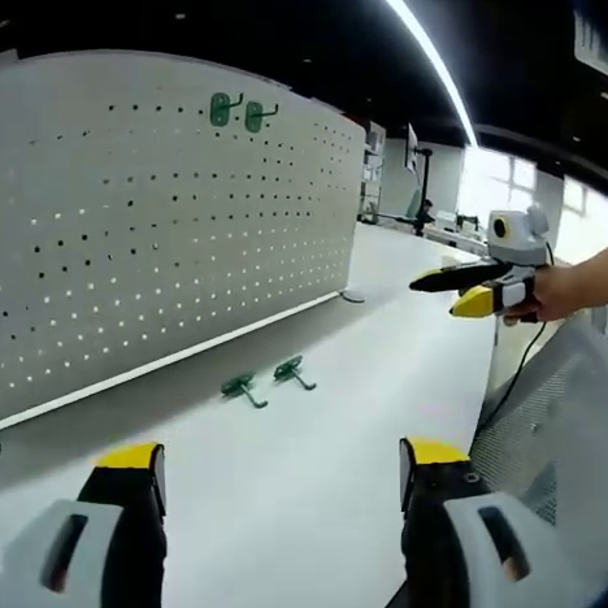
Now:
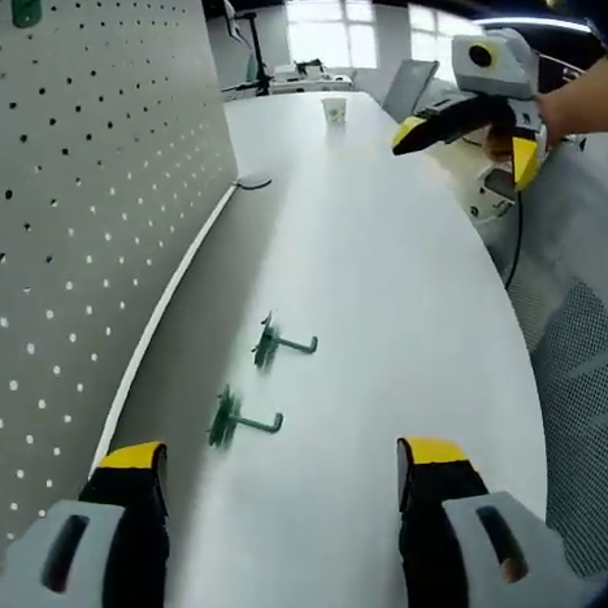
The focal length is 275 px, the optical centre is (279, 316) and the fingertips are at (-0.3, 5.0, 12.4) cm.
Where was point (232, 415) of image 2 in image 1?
[244, 388]
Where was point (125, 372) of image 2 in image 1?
[181, 350]
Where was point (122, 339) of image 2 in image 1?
[190, 335]
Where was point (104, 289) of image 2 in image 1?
[195, 302]
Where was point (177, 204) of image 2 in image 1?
[280, 284]
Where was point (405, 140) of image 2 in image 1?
[421, 281]
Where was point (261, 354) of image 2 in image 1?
[281, 374]
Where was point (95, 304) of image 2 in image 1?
[184, 306]
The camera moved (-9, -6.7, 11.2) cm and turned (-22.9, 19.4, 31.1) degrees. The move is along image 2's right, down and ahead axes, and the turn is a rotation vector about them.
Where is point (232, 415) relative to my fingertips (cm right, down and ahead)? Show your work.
Match in image 1: (244, 388)
Lens distortion: small
With the camera's turn undone = (244, 388) rotated by (22.9, -19.4, -31.1) degrees = (164, 316)
Parallax in y = 316 − 415 = -99 px
Pixels from centre = 316 − 316 = 0 px
Depth = (focal length × move down − pixels from centre × move ahead) / parallax = (275 × (-6.7) − 0 × 11.2) / (-99) = (-1842.5 − 0) / (-99) = -1842.5 / (-99) = 18.6 cm
Right of the camera ≈ -3.4 cm
Down from the camera ≈ 7.1 cm
Offset = (right, down, depth) − fingertips = (-3.4, 7.1, 18.6) − (-0.3, 5.0, 12.4) = (-3.1, 2.1, 6.2) cm
Between the fingers? no
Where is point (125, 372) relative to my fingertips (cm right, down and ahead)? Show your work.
Match in image 1: (181, 350)
Lens distortion: too large to triangulate
Depth by eye ≈ 20.5 cm
Right of the camera ≈ -13.2 cm
Down from the camera ≈ 4.7 cm
Offset = (right, down, depth) − fingertips = (-13.2, 4.7, 20.5) − (-0.3, 5.0, 12.4) = (-12.9, -0.3, 8.1) cm
Between the fingers? no
